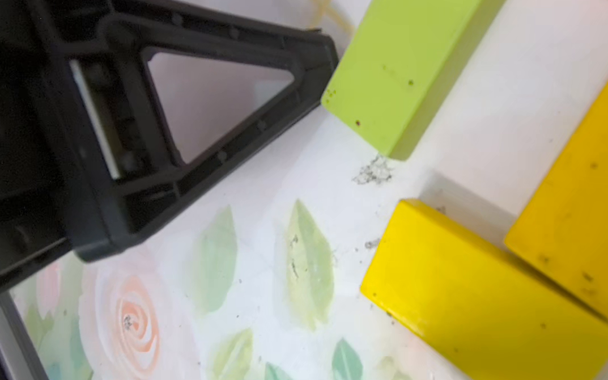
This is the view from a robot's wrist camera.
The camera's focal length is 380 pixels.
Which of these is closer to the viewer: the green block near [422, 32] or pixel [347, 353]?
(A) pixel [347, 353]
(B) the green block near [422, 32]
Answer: B
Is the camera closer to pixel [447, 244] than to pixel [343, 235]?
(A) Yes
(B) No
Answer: A
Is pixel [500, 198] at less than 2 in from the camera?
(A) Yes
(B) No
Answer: B
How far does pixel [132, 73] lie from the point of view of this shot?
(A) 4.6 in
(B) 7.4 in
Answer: A
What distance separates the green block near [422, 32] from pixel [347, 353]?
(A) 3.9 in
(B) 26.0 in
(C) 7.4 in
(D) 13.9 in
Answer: A
